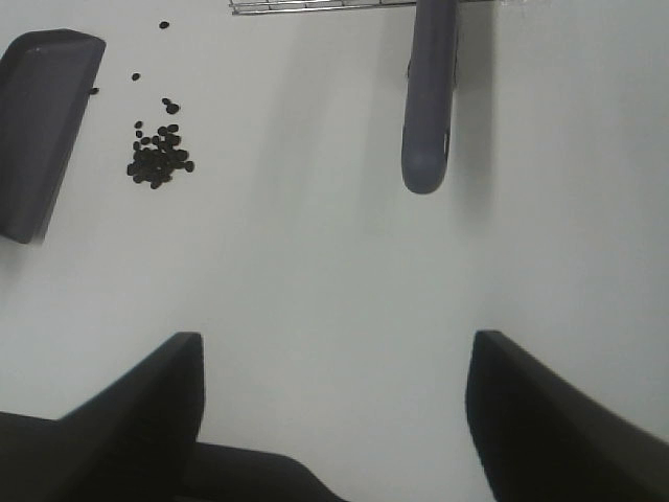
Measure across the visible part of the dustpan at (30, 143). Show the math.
Real size ~ 22.2 cm
Opposite edges: (8, 238), (58, 29)
Size in pixels = sqrt((58 - 8)**2 + (238 - 29)**2) = 215 px
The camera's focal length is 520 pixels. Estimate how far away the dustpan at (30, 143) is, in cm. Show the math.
Distance = focal length * real size / size in pixels = 520 * 22.2 / 215 = 53.7 cm
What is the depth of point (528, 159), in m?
0.427
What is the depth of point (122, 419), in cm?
8.0
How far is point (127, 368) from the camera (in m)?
0.438
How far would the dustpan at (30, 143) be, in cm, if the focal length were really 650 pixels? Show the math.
Distance = focal length * real size / size in pixels = 650 * 22.2 / 215 = 67.1 cm
